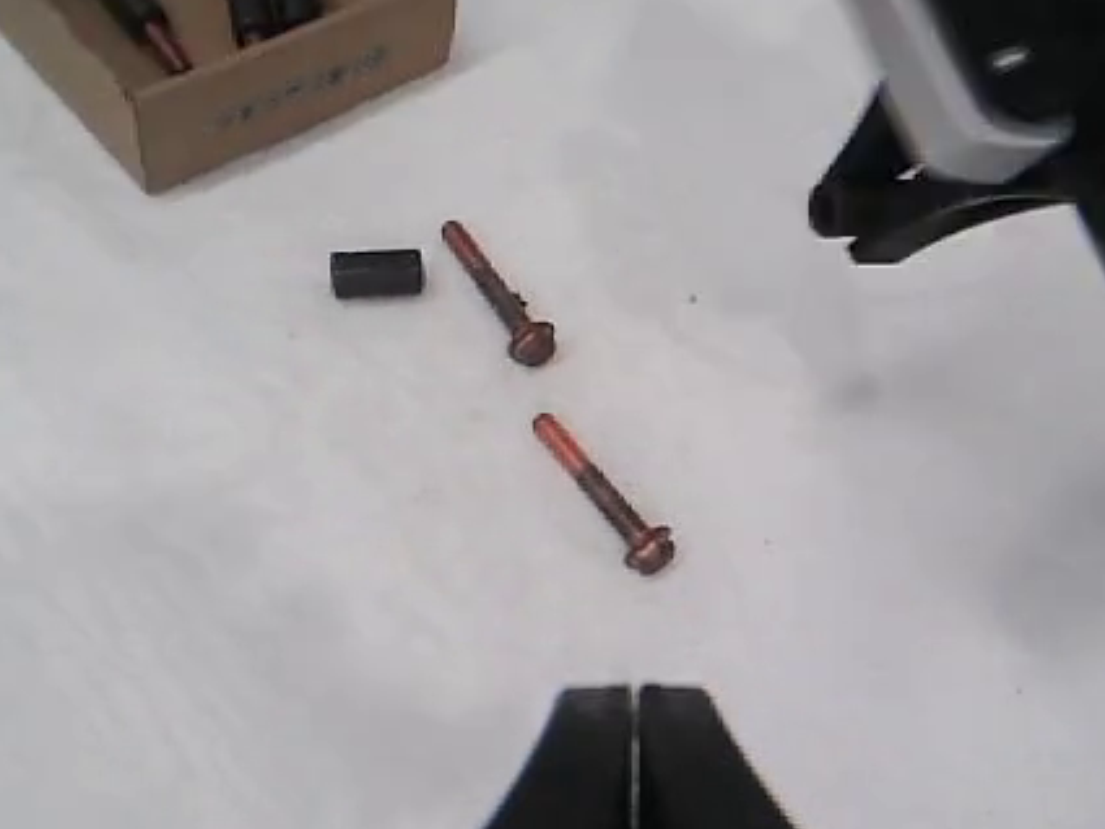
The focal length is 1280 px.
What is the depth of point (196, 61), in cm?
52.4
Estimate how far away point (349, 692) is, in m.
0.403
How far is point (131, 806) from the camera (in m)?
0.373
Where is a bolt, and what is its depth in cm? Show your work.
Location: (651, 547)
Edges: (545, 445), (667, 565)
Apparent size = √((667 - 545)² + (565 - 445)²) = 171 px
Physical size ≈ 6.4 cm
Depth = focal length · physical size / apparent size = 1280 · 6.4 / 171 = 47.9 cm
